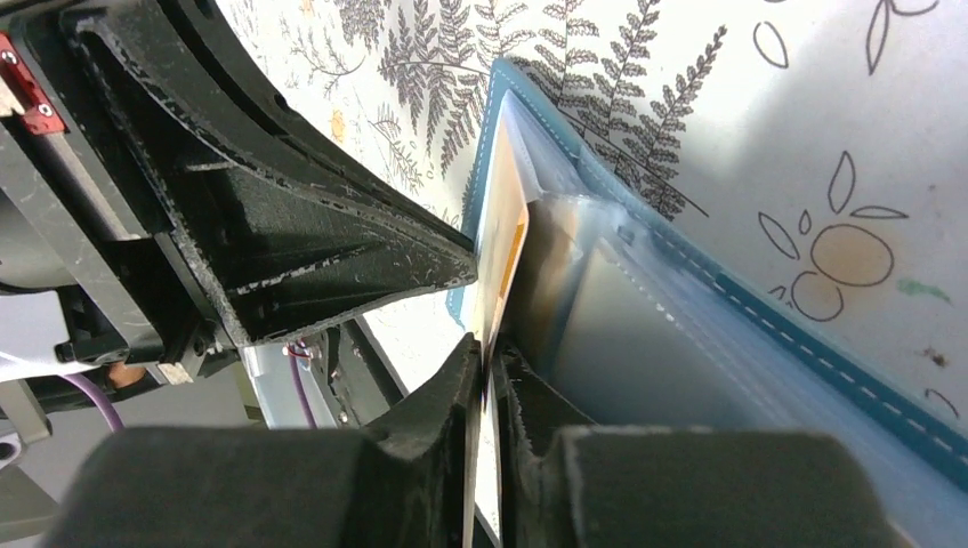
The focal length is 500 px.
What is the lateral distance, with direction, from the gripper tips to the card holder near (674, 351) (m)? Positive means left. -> -0.039
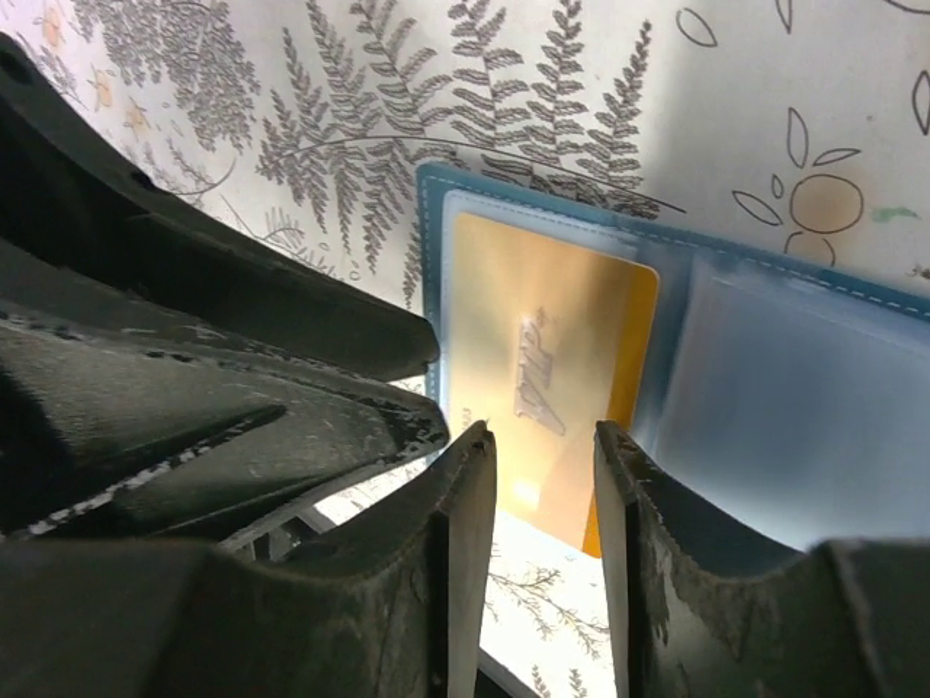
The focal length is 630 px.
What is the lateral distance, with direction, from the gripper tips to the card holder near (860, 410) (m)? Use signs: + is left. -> -0.060
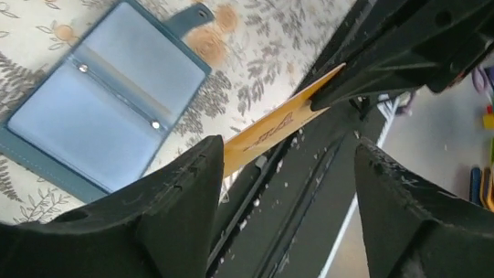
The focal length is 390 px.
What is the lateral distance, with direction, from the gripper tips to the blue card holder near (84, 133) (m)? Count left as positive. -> +0.152
